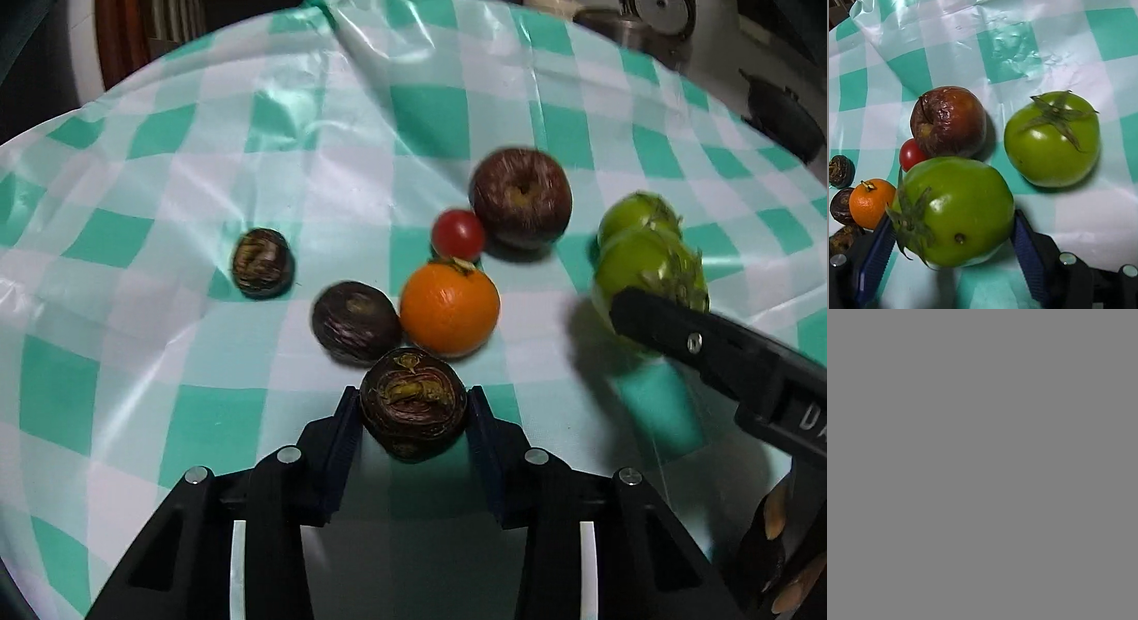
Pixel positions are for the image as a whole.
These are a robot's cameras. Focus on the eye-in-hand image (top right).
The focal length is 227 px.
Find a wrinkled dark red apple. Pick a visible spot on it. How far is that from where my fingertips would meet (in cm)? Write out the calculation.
Where the fingertips would meet: at (956, 221), depth ≈ 12.9 cm
Wrinkled dark red apple: at (949, 125), depth ≈ 16.4 cm
Forward = object depth - fingertip depth = 16.4 - 12.9 = 3.5 cm
Right of the fingertips ≈ -0.5 cm
Down from the fingertips ≈ -6.0 cm
Distance = √(forward² + right² + down²) = √(3.5² + (-0.5)² + (-6.0)²) = 7.0 cm
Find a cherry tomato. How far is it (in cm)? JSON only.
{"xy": [913, 154], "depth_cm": 19.7}
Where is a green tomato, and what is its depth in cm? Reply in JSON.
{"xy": [958, 211], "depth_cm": 9.7}
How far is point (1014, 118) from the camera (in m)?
0.133
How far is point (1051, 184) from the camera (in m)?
0.126
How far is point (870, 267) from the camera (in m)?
0.074
